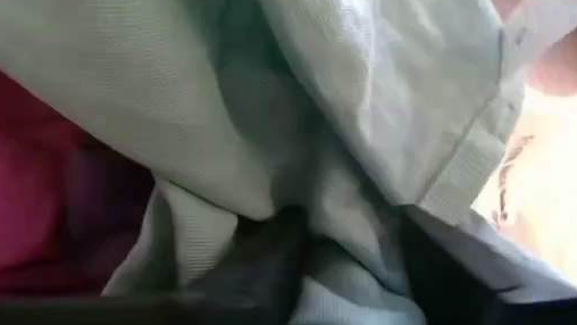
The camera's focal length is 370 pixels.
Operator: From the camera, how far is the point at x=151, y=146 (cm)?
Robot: 8.6 centimetres
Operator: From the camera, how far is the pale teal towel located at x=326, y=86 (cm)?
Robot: 8.2 centimetres
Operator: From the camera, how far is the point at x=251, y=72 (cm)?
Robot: 9.4 centimetres
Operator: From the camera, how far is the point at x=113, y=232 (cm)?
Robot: 11.0 centimetres
